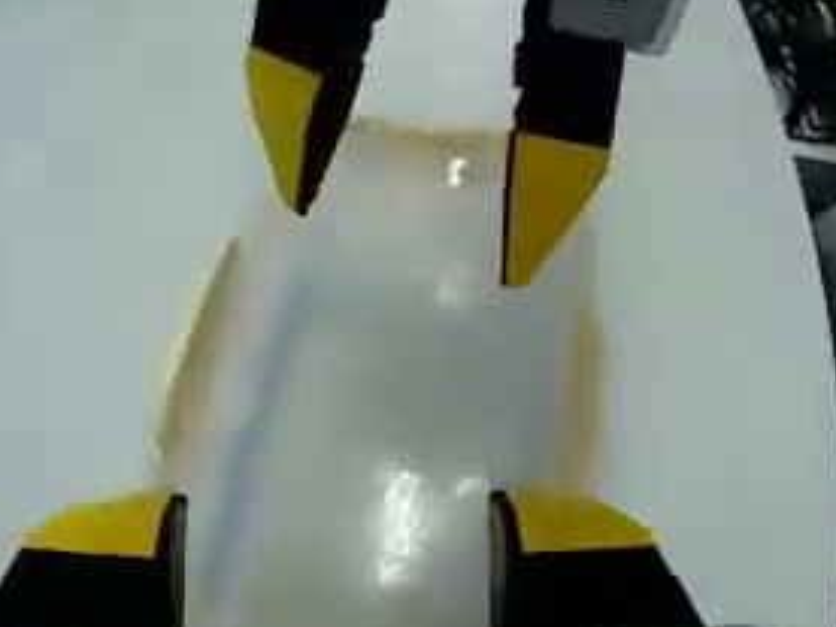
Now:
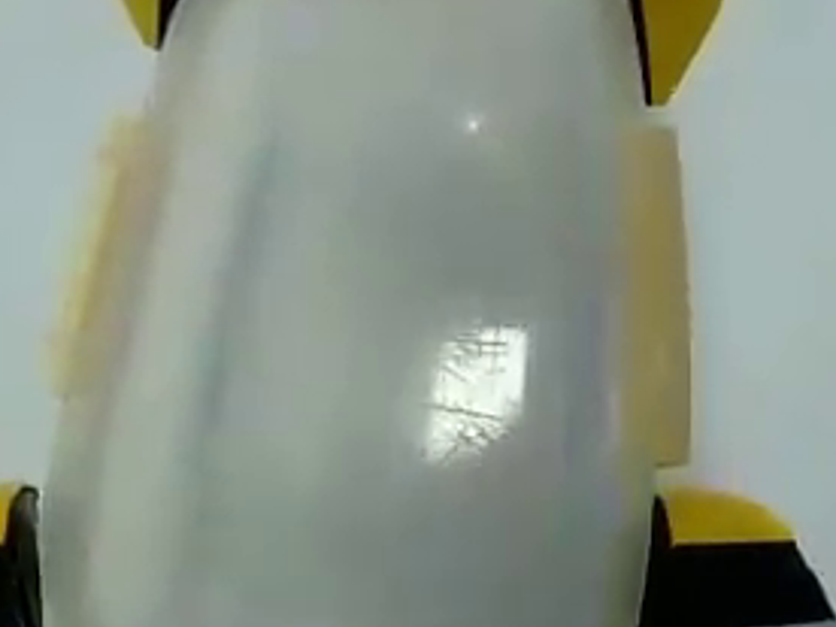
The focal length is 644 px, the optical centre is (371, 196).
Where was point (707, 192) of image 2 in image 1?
[648, 347]
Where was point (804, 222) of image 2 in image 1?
[725, 375]
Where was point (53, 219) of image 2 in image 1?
[109, 301]
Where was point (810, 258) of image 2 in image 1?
[726, 404]
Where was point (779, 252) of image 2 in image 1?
[701, 398]
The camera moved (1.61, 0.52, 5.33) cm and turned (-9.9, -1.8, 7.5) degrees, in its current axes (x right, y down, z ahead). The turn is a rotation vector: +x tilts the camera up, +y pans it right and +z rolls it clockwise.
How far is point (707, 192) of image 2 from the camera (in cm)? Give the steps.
Same point in image 1: (648, 347)
Lens distortion: too large to triangulate
Estimated depth ≈ 18.4 cm
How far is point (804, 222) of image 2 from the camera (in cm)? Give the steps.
Same point in image 1: (725, 375)
Lens distortion: too large to triangulate
Estimated depth ≈ 17.3 cm
